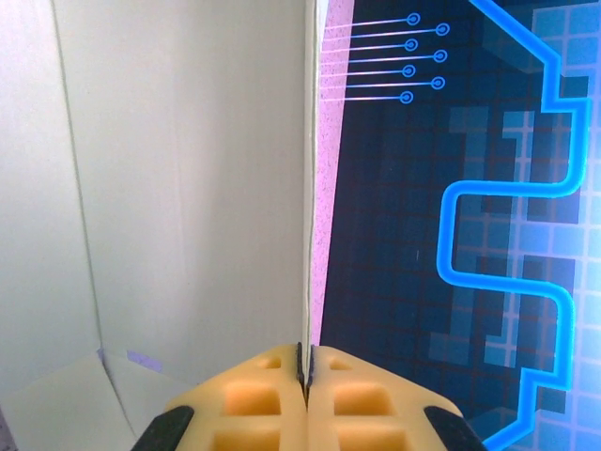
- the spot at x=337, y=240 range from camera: 0.507 meters
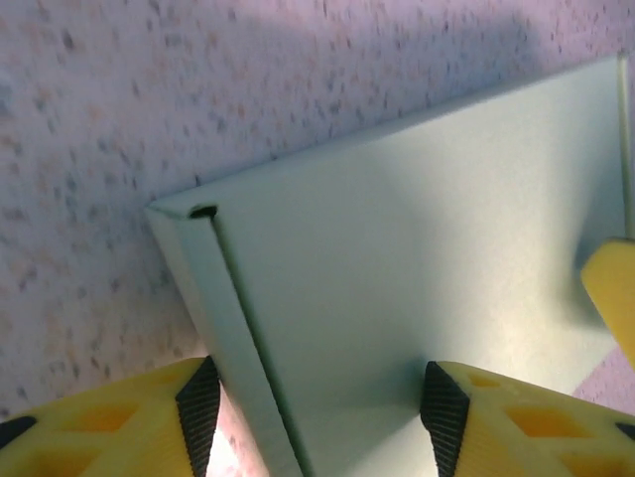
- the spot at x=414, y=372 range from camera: 0.098 meters
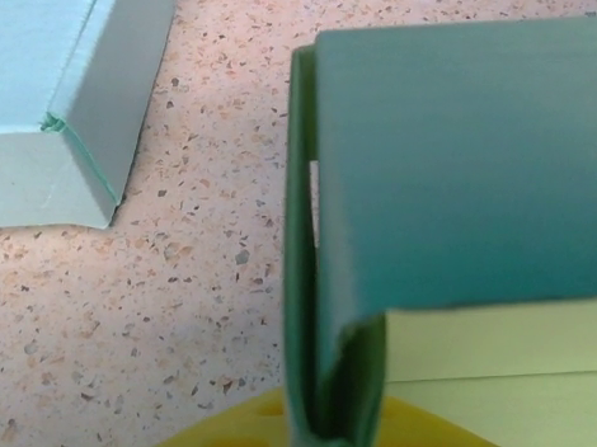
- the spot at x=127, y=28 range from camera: 0.168 meters
